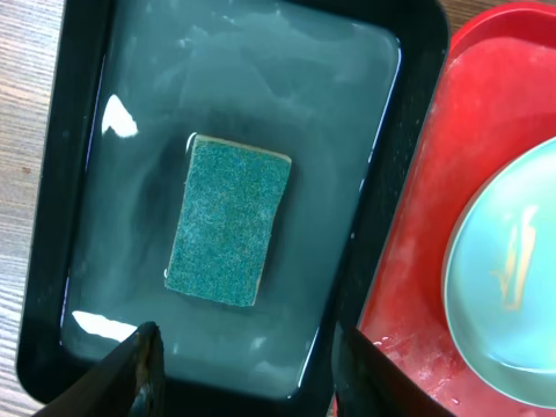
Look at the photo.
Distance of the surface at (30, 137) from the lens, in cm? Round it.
22

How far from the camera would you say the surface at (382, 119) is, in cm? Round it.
23

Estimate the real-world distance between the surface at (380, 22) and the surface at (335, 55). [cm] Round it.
3

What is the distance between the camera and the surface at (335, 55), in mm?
222

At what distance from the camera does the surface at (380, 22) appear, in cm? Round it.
22

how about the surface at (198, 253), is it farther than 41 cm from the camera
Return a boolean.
false

